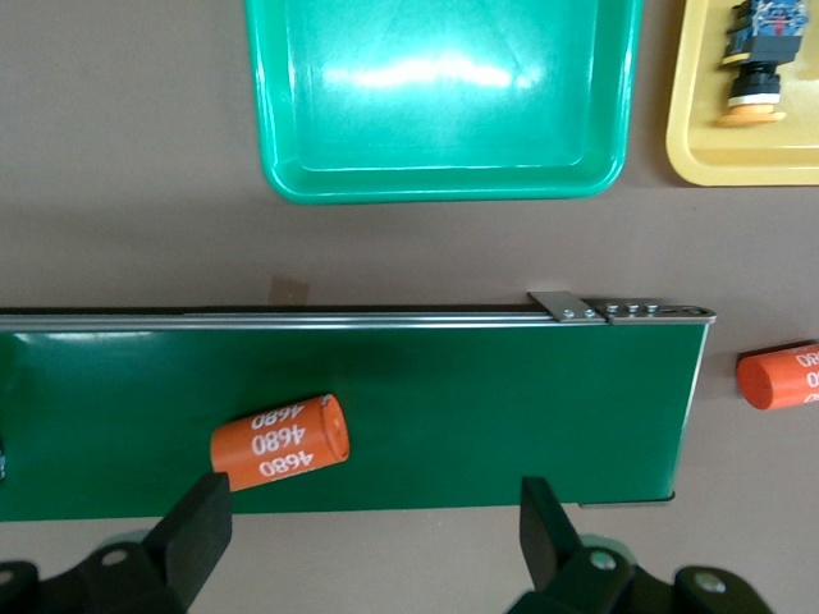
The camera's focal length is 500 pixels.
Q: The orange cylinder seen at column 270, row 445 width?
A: roughly 46 millimetres
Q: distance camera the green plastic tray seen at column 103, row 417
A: roughly 337 millimetres
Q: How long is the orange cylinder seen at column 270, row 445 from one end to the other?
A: roughly 91 millimetres
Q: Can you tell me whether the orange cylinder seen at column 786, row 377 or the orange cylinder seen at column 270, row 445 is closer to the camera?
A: the orange cylinder seen at column 270, row 445
